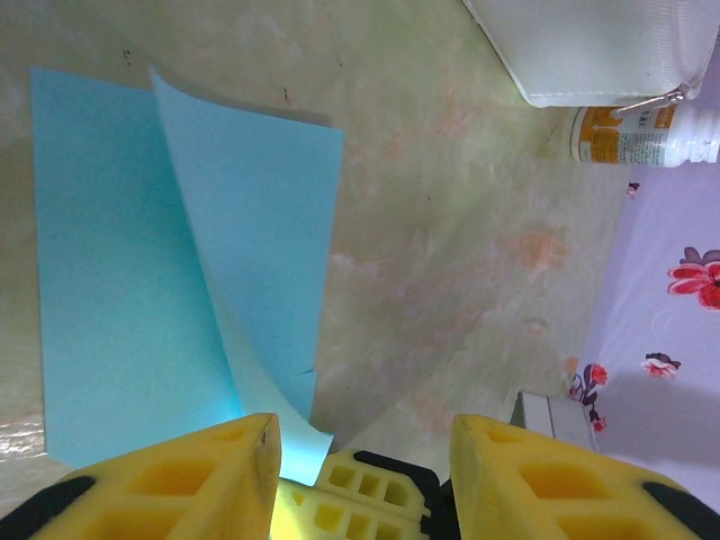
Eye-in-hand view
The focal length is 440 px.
**Question:** Tell me how far into the scene the spot at (396, 477) sits, measured from the camera. Answer in millimeters. Use a full sentence.
**Answer:** The distance between the camera and the spot at (396, 477) comes out to 188 mm.

**Question:** Need depth of the spot at (116, 422) from the camera. Answer in millimeters. Use a full sentence.
**Answer:** The estimated depth of the spot at (116, 422) from the camera is 132 mm.

**Question:** Is the spot at (86, 45) or the spot at (174, 191) the nearer one? Use a full sentence.
**Answer:** Weighing the spot at (86, 45) against the spot at (174, 191) for camera distance, the nearer is the spot at (86, 45).

**Question:** What's the depth of the spot at (498, 136) in this frame (millimeters)? Use a full sentence.
**Answer:** In camera coordinates, the spot at (498, 136) has a depth of 285 mm.

**Question:** i need the depth for the spot at (644, 480)
Answer in millimeters. Use a full sentence.
**Answer:** The distance between the camera and the spot at (644, 480) comes out to 64 mm.

**Question:** So how far away from us is the spot at (225, 263) in this picture (millimeters)? Use a full sentence.
**Answer:** The camera sees the spot at (225, 263) at a depth of 149 mm.

**Question:** So how far is the spot at (498, 136) from the spot at (174, 191) (millimeters)? Use a full sentence.
**Answer:** Going straight from the spot at (498, 136) to the spot at (174, 191) covers 221 mm.

